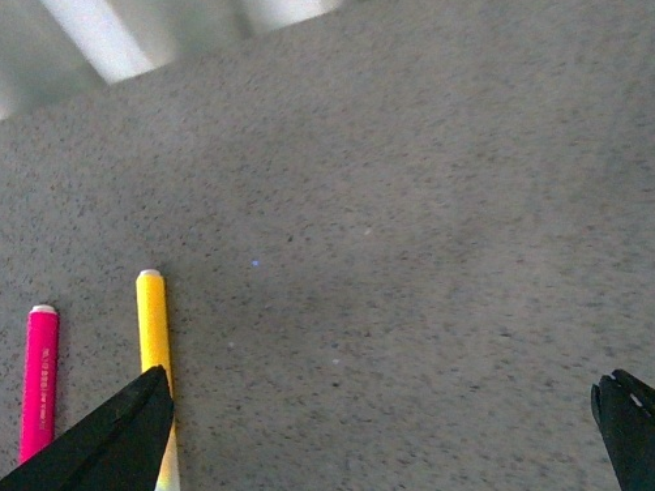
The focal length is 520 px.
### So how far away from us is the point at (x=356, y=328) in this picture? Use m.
Estimated at 0.292m.

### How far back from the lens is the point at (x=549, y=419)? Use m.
The depth is 0.251m.

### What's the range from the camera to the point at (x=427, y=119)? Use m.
0.349m, roughly.

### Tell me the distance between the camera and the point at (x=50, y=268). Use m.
Looks like 0.357m.

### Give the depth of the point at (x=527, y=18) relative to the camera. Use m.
About 0.370m.

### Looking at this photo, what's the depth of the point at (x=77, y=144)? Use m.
I'd estimate 0.408m.

